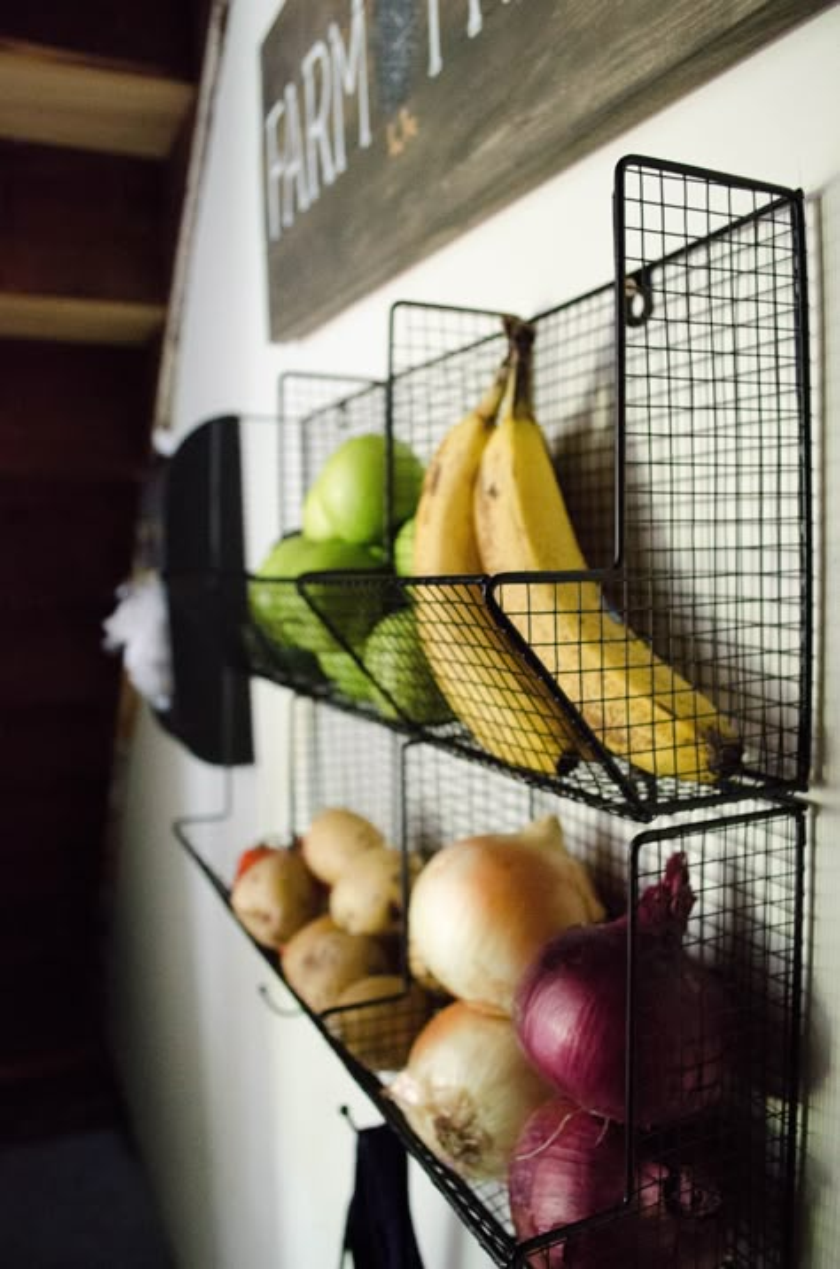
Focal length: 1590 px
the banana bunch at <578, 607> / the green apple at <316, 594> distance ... 18.6 centimetres
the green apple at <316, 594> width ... 6.9 centimetres
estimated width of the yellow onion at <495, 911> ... 8.7 centimetres
